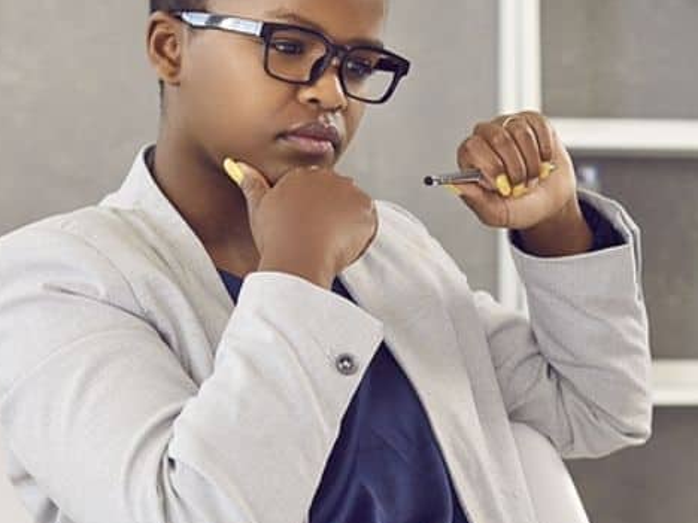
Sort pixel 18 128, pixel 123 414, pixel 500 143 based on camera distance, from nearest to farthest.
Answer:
pixel 123 414 → pixel 500 143 → pixel 18 128

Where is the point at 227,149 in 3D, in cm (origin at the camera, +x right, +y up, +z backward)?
(-9, 9, -155)

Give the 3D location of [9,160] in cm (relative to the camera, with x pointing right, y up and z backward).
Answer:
(-56, 17, -328)

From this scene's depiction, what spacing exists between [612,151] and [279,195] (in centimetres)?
192

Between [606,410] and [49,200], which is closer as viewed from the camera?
[606,410]

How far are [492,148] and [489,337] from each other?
0.84ft

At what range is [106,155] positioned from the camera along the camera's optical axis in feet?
10.8

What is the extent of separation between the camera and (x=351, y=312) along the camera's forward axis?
1296 mm

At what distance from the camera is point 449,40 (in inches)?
132

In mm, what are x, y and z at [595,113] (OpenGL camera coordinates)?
(429, 257, -3401)

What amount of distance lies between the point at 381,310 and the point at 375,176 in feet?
5.70

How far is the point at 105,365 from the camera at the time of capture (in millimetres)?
1317

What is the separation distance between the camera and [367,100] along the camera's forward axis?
153cm

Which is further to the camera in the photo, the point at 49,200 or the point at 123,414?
the point at 49,200

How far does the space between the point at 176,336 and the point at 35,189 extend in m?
1.89

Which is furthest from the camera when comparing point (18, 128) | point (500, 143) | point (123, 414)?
point (18, 128)

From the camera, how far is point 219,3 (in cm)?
156

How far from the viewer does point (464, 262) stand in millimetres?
3339

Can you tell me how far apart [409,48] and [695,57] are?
513 mm

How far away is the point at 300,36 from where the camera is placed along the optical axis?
4.95 feet

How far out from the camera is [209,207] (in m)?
1.59

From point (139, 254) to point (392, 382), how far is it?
0.23 m

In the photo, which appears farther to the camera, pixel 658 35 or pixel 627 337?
pixel 658 35
